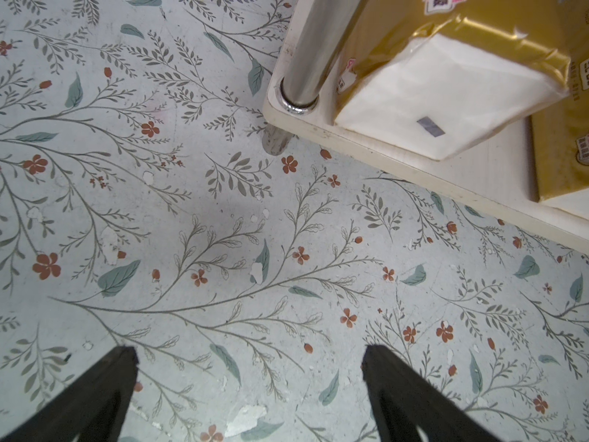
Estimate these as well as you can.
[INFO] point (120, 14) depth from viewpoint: 20.8 centimetres
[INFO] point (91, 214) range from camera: 16.7 centimetres
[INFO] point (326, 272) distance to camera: 21.7 centimetres
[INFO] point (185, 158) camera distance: 19.9 centimetres
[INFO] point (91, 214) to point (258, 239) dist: 13.0 centimetres
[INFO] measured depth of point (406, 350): 22.4 centimetres
